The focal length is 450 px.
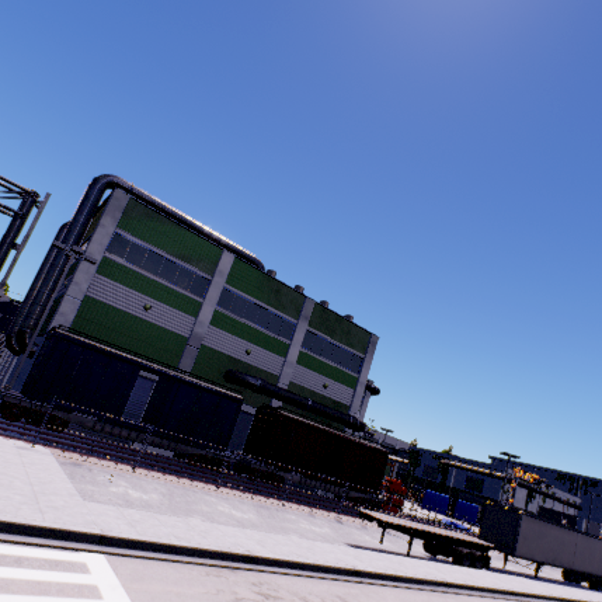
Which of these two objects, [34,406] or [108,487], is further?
[34,406]

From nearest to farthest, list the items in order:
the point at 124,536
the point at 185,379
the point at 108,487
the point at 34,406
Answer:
the point at 124,536
the point at 108,487
the point at 34,406
the point at 185,379

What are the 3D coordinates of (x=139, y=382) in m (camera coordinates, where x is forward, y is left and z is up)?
(29.64, 10.59, -5.52)

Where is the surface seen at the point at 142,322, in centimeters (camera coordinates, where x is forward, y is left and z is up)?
(2990, 1037, -155)

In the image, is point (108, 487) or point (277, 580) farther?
point (108, 487)

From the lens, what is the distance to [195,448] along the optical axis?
85.2 ft

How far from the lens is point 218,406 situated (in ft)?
87.9

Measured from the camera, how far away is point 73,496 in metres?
12.3

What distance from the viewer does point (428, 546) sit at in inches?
960

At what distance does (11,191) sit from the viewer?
17218 millimetres

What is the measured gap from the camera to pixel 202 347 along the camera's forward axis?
3209cm

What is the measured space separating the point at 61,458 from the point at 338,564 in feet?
39.1

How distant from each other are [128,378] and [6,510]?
49.0 ft

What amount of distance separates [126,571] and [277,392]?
972 inches

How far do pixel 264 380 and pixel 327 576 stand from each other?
68.0 feet

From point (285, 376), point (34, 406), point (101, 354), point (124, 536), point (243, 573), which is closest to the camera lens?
point (124, 536)

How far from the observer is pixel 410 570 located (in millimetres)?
16181

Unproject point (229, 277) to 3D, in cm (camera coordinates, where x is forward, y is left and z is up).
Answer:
(3380, 525, 158)

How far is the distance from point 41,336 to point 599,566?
4374 cm

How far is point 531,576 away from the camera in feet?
97.3

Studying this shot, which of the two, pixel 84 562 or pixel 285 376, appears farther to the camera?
pixel 285 376

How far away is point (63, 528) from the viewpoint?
9342 mm

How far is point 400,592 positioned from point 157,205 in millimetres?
27552
